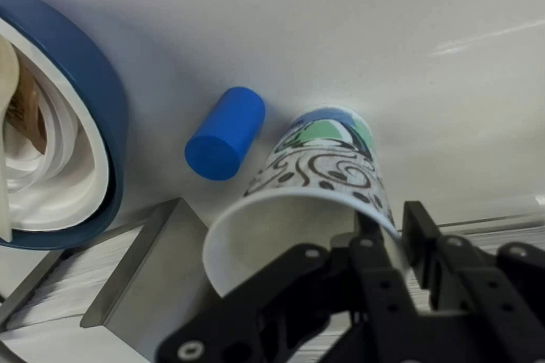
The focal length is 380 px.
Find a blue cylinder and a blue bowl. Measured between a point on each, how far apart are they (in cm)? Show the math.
Blue cylinder: at (220, 142), depth: about 18.9 cm
Blue bowl: at (44, 26), depth: about 18.9 cm
Gap in the image plane: about 10.4 cm
Depth gap = 18.9 - 18.9 = 0.0 cm
Total distance = sqrt(gap in the image plane^2 + depth gap^2) = sqrt(10.4^2 + 0.0^2) = 10.4 cm
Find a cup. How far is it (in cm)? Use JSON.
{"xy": [304, 220], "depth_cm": 20.9}
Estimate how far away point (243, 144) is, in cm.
20.3
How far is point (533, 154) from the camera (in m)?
0.244
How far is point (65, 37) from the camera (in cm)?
20.0
